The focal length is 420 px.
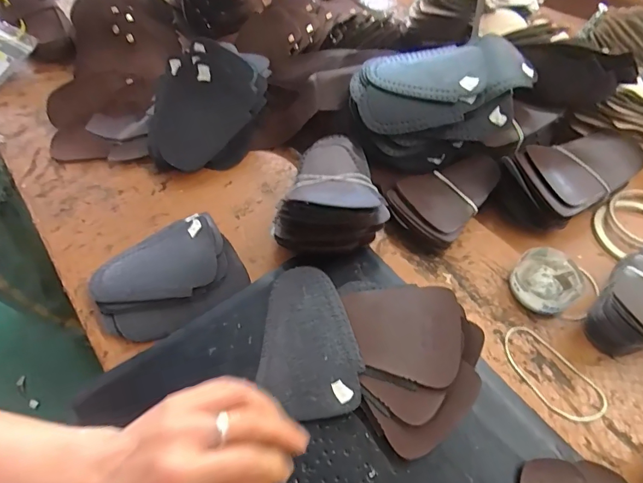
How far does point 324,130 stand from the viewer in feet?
1.689

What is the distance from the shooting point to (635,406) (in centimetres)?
38.7

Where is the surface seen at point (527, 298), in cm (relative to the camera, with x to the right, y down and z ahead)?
(20.8, 5.7, 42.7)

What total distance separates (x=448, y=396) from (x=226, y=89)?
43.0cm

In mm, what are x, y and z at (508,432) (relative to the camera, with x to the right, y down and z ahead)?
(156, 159, 353)

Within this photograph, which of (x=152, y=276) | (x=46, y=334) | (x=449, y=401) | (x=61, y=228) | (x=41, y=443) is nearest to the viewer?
(x=41, y=443)

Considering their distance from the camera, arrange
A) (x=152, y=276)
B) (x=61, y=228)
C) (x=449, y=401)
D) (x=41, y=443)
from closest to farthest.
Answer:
1. (x=41, y=443)
2. (x=449, y=401)
3. (x=152, y=276)
4. (x=61, y=228)

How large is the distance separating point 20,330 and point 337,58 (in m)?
1.320

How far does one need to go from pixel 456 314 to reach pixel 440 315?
0.013 m

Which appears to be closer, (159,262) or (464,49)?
(159,262)

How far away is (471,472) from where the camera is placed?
1.106 ft

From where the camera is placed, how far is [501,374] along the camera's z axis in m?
0.401

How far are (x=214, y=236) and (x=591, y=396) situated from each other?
15.62 inches

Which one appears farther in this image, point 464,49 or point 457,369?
point 464,49

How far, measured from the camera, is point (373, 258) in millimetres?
447

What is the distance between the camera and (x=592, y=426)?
0.375 meters

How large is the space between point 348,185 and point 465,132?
148 millimetres

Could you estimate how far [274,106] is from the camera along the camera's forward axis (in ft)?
1.838

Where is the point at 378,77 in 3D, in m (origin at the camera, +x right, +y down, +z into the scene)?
(0.067, -0.192, 0.496)

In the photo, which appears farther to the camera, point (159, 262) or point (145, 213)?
point (145, 213)

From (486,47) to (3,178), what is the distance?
0.643 metres

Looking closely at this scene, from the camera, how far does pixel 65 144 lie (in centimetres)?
56.6

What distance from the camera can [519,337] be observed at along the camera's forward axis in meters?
0.421
